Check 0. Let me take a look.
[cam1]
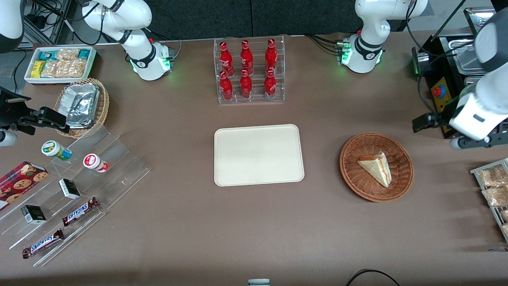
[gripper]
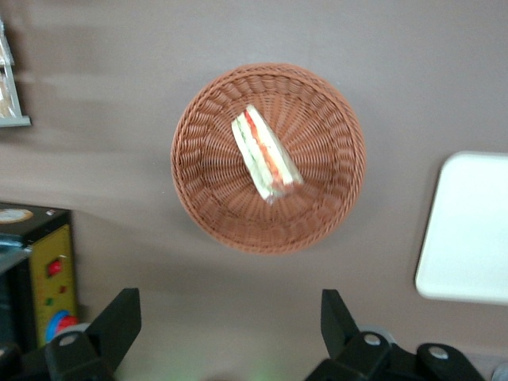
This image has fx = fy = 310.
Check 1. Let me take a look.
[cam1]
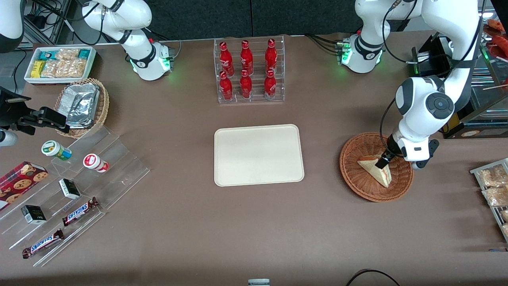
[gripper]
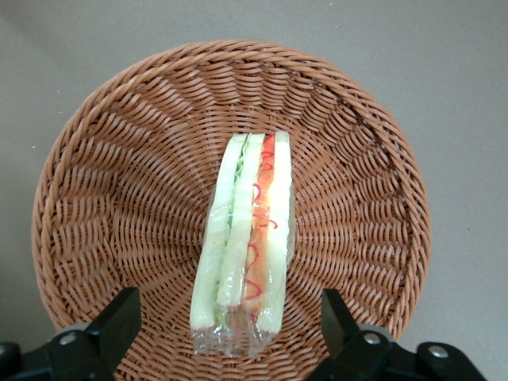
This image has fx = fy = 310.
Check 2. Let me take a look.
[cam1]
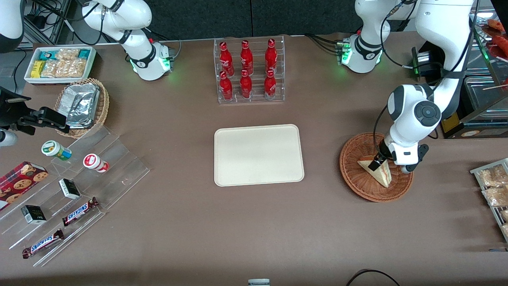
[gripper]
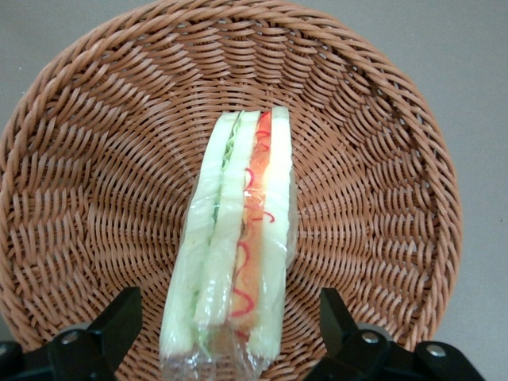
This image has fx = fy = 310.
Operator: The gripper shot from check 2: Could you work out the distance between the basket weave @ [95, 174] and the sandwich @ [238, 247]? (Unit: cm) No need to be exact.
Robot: 15 cm.
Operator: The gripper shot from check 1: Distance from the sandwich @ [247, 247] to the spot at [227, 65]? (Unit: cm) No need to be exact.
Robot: 13 cm.
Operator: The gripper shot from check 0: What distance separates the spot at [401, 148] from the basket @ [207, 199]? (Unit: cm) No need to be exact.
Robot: 33 cm.
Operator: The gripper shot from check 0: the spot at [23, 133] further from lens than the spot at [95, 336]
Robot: Yes.
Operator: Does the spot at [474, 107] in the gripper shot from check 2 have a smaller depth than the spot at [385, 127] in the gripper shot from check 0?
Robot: Yes.
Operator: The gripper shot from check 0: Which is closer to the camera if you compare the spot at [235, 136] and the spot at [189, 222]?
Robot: The spot at [235, 136].
